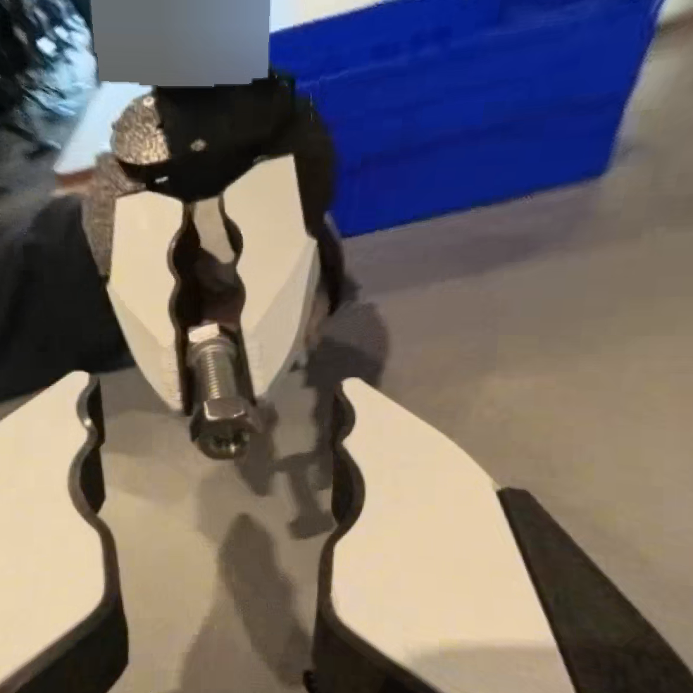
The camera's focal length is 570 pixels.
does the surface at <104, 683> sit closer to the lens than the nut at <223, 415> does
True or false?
true

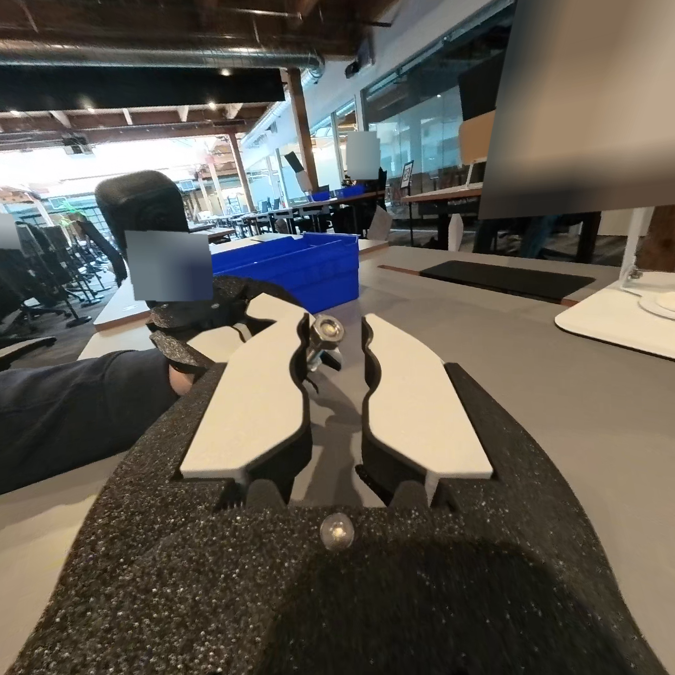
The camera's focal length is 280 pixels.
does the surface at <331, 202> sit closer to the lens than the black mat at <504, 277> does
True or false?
false

